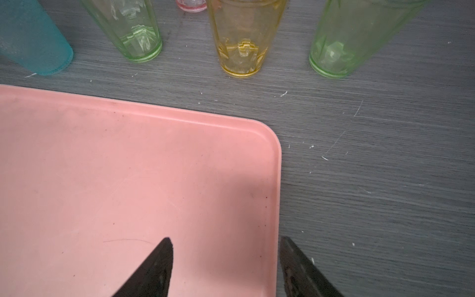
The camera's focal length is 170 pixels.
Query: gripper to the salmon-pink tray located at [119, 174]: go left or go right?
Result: With respect to the fingers, the salmon-pink tray located at [119, 174] is located on the left.
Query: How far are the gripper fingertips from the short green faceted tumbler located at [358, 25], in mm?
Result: The short green faceted tumbler located at [358, 25] is located 210 mm from the end effector's fingertips.
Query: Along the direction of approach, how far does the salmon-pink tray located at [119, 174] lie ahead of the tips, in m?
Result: Looking down the gripper's axis, the fingertips are behind the salmon-pink tray located at [119, 174] by 0.087 m.
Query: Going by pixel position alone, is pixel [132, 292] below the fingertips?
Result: Yes.
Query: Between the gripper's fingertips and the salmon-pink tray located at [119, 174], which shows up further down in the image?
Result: In the image, the gripper's fingertips appear further down.
